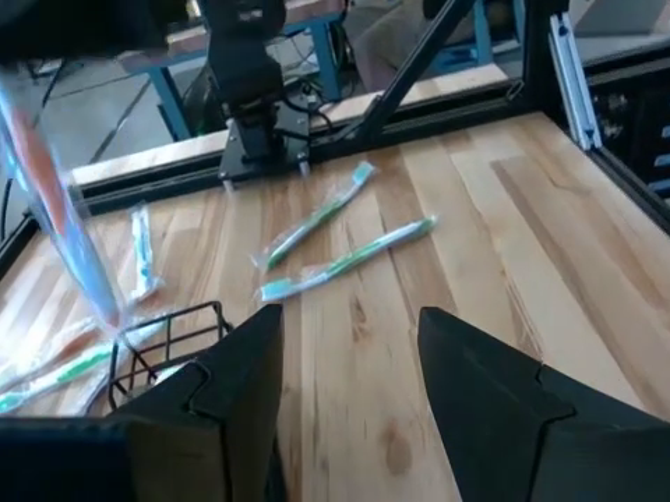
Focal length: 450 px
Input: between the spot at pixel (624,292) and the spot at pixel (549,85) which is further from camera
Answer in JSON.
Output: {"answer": "spot at pixel (549,85)"}
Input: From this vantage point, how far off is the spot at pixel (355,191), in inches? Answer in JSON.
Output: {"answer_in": 21.2}
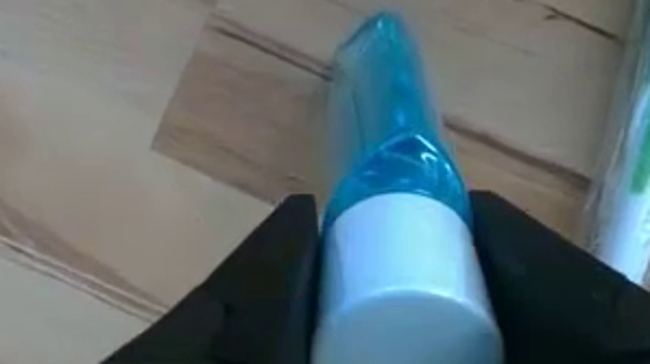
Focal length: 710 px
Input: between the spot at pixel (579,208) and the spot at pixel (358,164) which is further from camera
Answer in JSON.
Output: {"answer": "spot at pixel (579,208)"}
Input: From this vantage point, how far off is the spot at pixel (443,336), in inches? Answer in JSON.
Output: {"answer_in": 3.1}
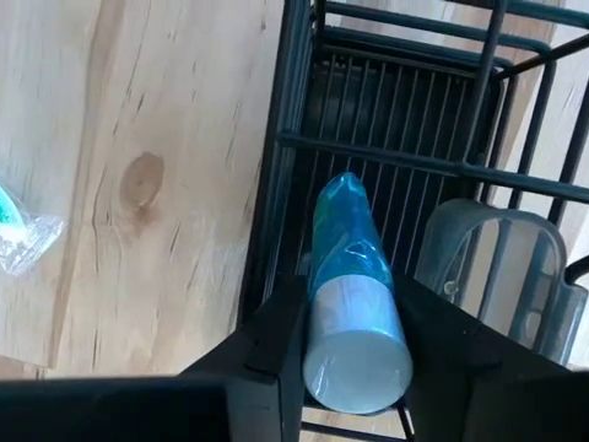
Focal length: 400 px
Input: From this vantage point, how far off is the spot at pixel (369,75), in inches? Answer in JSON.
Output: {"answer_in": 6.2}
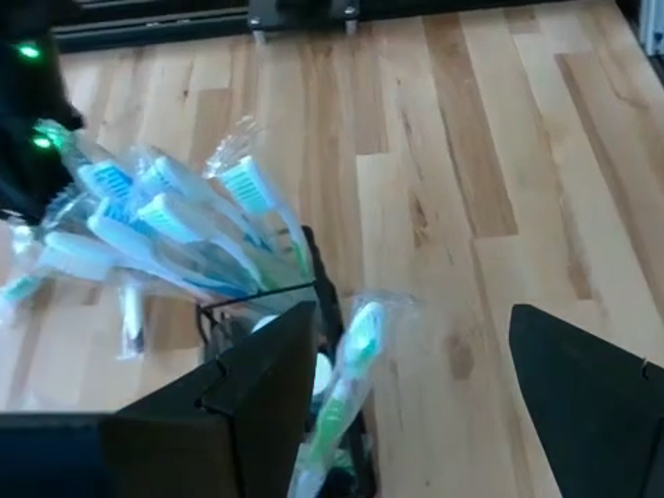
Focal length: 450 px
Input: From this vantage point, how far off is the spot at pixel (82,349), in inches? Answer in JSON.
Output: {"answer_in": 14.5}
